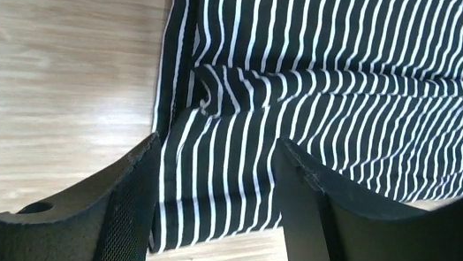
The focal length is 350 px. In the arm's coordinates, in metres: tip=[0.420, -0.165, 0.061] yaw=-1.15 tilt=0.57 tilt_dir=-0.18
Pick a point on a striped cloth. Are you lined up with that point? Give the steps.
Striped cloth: pixel (339, 25)
Going straight down, the gripper lands at: (197, 107)
Offset right in the image ≈ 0.087 m
Offset up in the image ≈ 0.036 m
Image right, in the arm's axes = (cos(yaw), sin(yaw)) = (cos(-1.15), sin(-1.15)) = (0.408, -0.913)
Image up, in the arm's axes = (-sin(yaw), cos(yaw)) = (0.913, 0.408)
Move = offset right × image right + offset up × image up = 0.087 × (0.408, -0.913) + 0.036 × (0.913, 0.408) = (0.068, -0.065) m
New position = tip + move = (0.420, -0.165) + (0.068, -0.065) = (0.488, -0.230) m
Distance to move = √(0.068² + (-0.065)²) = 0.094 m
Lined up (within 0.02 m)? 0.094 ≥ 0.02, so no
